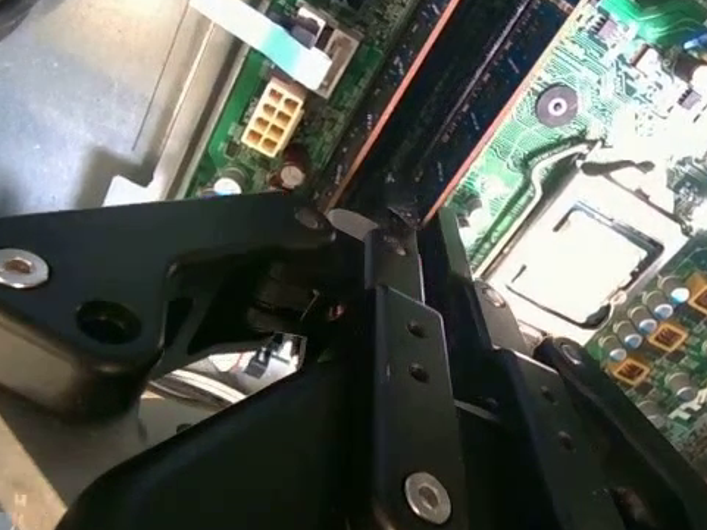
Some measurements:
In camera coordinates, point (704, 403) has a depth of 0.217m.
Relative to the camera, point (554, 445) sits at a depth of 0.080m.
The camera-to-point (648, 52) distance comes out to 0.148m.
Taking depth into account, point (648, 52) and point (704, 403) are 0.142m apart.
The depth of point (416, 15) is 0.142m.
